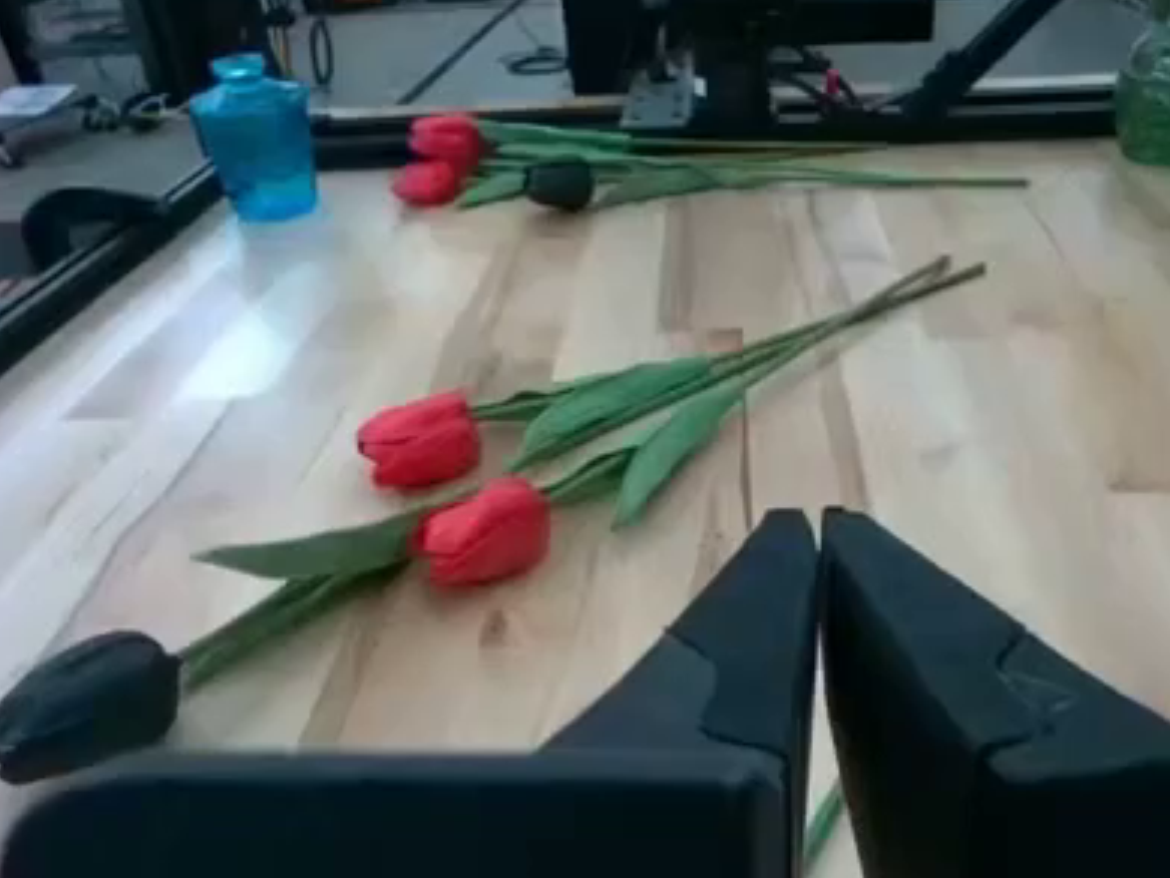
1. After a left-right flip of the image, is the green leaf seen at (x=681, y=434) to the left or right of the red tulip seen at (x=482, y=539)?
left
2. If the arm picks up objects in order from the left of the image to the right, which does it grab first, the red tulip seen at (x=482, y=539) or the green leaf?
the red tulip
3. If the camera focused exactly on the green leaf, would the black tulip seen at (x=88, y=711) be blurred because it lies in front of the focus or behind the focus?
in front of the focus
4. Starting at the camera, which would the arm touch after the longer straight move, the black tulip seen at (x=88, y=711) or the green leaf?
the green leaf
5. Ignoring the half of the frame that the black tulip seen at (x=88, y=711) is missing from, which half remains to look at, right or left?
left
